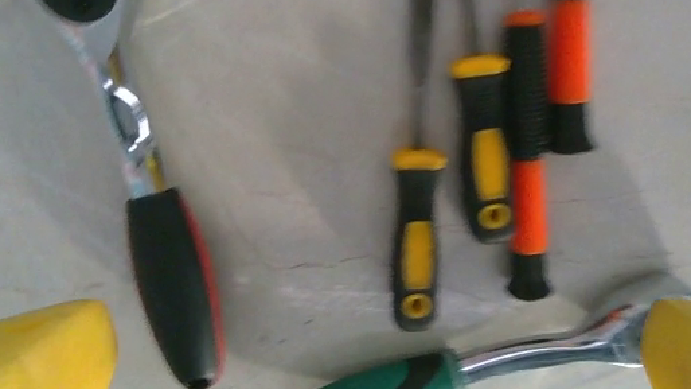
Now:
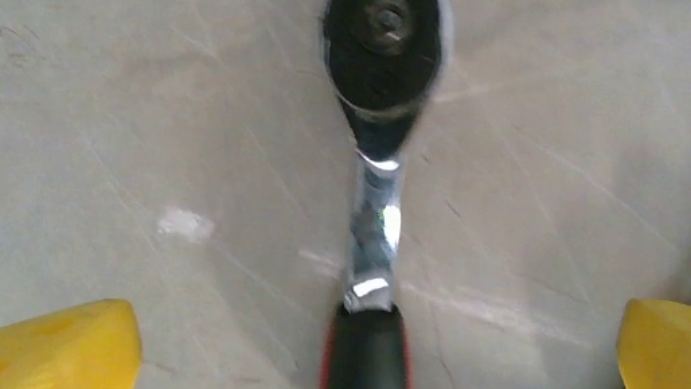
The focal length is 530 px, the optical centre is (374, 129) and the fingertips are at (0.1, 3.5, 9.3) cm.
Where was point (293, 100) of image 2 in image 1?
[52, 41]
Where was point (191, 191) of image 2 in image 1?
out of view
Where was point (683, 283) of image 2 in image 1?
[407, 123]
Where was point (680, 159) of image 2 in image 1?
[364, 22]
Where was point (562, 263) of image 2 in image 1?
[305, 129]
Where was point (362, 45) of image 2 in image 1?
out of view
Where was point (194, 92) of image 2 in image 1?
out of view
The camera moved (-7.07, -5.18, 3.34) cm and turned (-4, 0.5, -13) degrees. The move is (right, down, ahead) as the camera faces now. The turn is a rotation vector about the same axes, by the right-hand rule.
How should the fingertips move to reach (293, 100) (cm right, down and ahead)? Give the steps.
Same point in image 1: (52, 41)
Lens distortion: small
With the camera's turn undone = (52, 41) rotated by (4, -0.5, 13) degrees = (72, -71)
Parallax in x = 72 − 293 = -221 px
Pixels from centre = 72 − 374 = -302 px
Depth = (focal length × move right − pixels from centre × move ahead) / parallax = (530 × (-7.07) − (-302) × 3.34) / (-221) = (-3747.1 − (-1008.68)) / (-221) = -2738.42 / (-221) = 12.4 cm
Right of the camera = (x − centre x) × depth / focal length = (293 − 374) × 12.4 / 530 = -1.9 cm
Down from the camera = (y − centre y) × depth / focal length = (100 − 129) × 12.4 / 530 = -0.7 cm
From the fingertips = (right, down, depth) − fingertips = (-1.9, -0.7, 12.4) − (0.1, 3.5, 9.3) = (-2.0, -4.2, 3.1) cm
Is that point where the fingertips would close? no
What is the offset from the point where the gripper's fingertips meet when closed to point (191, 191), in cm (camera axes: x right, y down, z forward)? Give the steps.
Same point in image 1: out of view, so can't triangulate
Estimated depth ≈ 12.8 cm
Right of the camera = (x − centre x) × depth / focal length = (191 − 374) × 12.8 / 530 = -4.4 cm
Down from the camera = (y − centre y) × depth / focal length = (191 − 129) × 12.8 / 530 = 1.5 cm
From the fingertips = (right, down, depth) − fingertips = (-4.4, 1.5, 12.8) − (0.1, 3.5, 9.3) = (-4.5, -2.0, 3.5) cm
Is that point where the fingertips would close? no
